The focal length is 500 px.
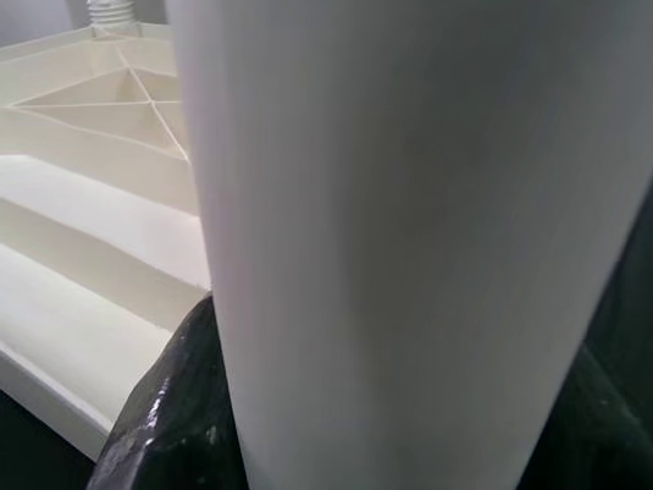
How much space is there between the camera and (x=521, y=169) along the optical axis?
1.91 inches

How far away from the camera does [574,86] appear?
46mm

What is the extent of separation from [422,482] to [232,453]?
22 millimetres

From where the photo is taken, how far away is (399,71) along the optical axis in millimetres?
43

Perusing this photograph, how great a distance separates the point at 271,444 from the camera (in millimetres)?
58

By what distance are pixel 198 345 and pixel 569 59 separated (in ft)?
0.175

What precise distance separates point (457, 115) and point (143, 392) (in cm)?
4.9

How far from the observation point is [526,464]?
0.198 feet

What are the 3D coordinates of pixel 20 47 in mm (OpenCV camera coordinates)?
(-296, -191, 457)

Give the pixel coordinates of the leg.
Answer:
(410,216)

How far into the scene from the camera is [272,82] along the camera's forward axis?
4.6 centimetres

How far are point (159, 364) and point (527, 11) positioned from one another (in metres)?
0.057

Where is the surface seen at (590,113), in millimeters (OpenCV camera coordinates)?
(25, -13, 47)

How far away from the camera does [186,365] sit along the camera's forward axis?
0.205 feet

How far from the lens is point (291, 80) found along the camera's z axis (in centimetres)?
4.5
